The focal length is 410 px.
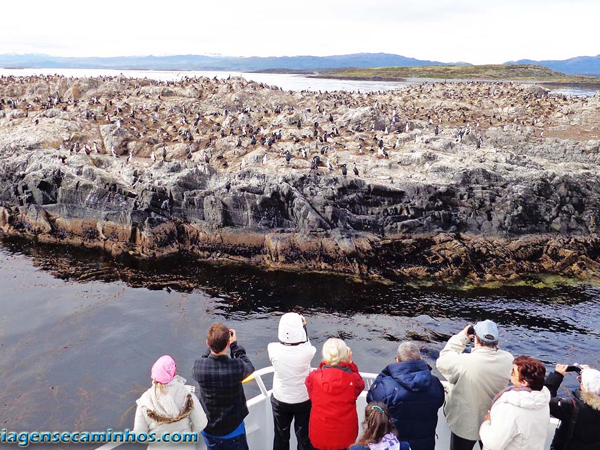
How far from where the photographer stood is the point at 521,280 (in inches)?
845

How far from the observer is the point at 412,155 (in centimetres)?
2867

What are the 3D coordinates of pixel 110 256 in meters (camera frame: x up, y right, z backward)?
(-1.92, -11.50, -25.08)

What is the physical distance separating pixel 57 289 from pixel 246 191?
38.0 ft

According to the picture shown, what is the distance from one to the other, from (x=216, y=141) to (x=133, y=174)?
7876 millimetres

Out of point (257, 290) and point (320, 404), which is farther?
point (257, 290)

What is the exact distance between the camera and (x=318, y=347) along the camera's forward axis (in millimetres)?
17056

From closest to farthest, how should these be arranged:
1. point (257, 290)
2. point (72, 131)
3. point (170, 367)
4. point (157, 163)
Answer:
point (170, 367), point (257, 290), point (157, 163), point (72, 131)

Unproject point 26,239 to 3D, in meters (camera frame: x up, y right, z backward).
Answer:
(-0.97, -17.98, -27.23)

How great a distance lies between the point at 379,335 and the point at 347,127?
24.6 meters

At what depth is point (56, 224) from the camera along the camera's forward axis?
89.9ft

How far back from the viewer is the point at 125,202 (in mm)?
26425

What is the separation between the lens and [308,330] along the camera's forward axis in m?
18.0

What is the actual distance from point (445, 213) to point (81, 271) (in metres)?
21.3

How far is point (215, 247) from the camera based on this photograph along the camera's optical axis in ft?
82.5

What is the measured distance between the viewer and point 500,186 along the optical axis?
25.2 m

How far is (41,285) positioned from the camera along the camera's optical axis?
2192cm

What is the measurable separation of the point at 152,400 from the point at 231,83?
55.2m

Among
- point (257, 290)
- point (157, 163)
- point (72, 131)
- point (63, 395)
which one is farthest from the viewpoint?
point (72, 131)

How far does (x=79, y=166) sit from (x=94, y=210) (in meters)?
4.59

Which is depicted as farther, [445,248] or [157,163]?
[157,163]

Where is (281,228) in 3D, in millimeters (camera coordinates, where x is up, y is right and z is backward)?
(-232, -1109, -24606)
